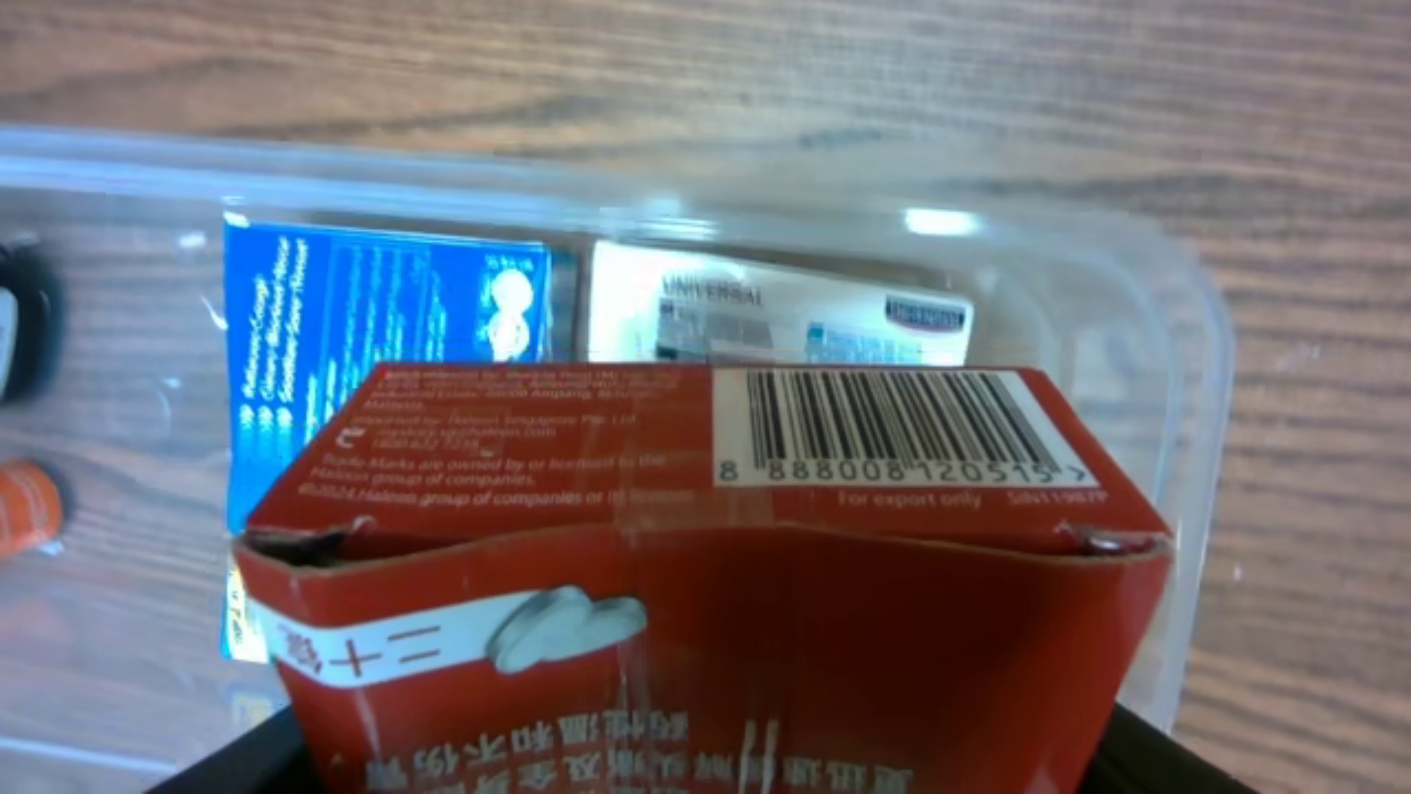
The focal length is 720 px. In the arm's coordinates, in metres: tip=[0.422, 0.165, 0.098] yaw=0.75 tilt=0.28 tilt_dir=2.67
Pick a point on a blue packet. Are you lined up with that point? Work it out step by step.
Blue packet: pixel (378, 309)
Spot straight below the gripper: (737, 457)
Gap right in the image ≈ -0.084 m
Gap up in the image ≈ 0.042 m
Image right, in the arm's axes = (cos(yaw), sin(yaw)) = (cos(0.75), sin(0.75)) = (0.732, 0.682)
Image up, in the arm's axes = (-sin(yaw), cos(yaw)) = (-0.682, 0.732)
Move = gap right · image right + gap up · image up = -0.084 · (0.732, 0.682) + 0.042 · (-0.682, 0.732) = (-0.090, -0.027) m
Target = tip + move = (0.422, 0.165) + (-0.090, -0.027) = (0.332, 0.138) m
Length of the move = √((-0.090)² + (-0.027)²) = 0.094 m
Lined up (within 0.02 m)? 0.094 ≥ 0.02, so no
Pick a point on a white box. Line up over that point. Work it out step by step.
White box: pixel (770, 320)
Spot straight below the gripper: (737, 457)
Gap right in the image ≈ 0.008 m
Gap up in the image ≈ 0.040 m
Image right, in the arm's axes = (cos(yaw), sin(yaw)) = (cos(0.75), sin(0.75)) = (0.732, 0.682)
Image up, in the arm's axes = (-sin(yaw), cos(yaw)) = (-0.682, 0.732)
Move = gap right · image right + gap up · image up = 0.008 · (0.732, 0.682) + 0.040 · (-0.682, 0.732) = (-0.021, 0.035) m
Target = tip + move = (0.422, 0.165) + (-0.021, 0.035) = (0.401, 0.200) m
Length of the move = √((-0.021)² + 0.035²) = 0.041 m
Lined up to begin with (within 0.02 m)? 0.041 ≥ 0.02, so no
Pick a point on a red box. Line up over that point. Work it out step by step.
Red box: pixel (706, 550)
Spot straight below the gripper: (737, 457)
Gap right in the image ≈ 0.004 m
Gap up in the image ≈ 0.029 m, ignoring height (the point only appears below the landing spot because of the viewpoint)
Image right, in the arm's axes = (cos(yaw), sin(yaw)) = (cos(0.75), sin(0.75)) = (0.732, 0.682)
Image up, in the arm's axes = (-sin(yaw), cos(yaw)) = (-0.682, 0.732)
Move = gap right · image right + gap up · image up = 0.004 · (0.732, 0.682) + 0.029 · (-0.682, 0.732) = (-0.017, 0.024) m
Target = tip + move = (0.422, 0.165) + (-0.017, 0.024) = (0.405, 0.189) m
Length of the move = √((-0.017)² + 0.024²) = 0.029 m
Lined up to begin with (within 0.02 m)? 0.029 ≥ 0.02, so no
